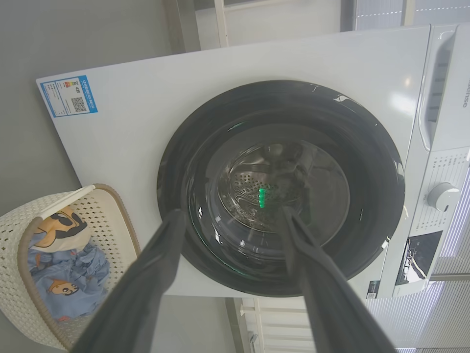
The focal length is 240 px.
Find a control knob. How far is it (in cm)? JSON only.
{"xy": [443, 195], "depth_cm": 45.6}
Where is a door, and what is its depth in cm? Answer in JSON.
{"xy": [365, 147], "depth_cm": 41.7}
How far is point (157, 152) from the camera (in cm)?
49.1
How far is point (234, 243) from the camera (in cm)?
59.6
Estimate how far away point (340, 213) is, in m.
0.510
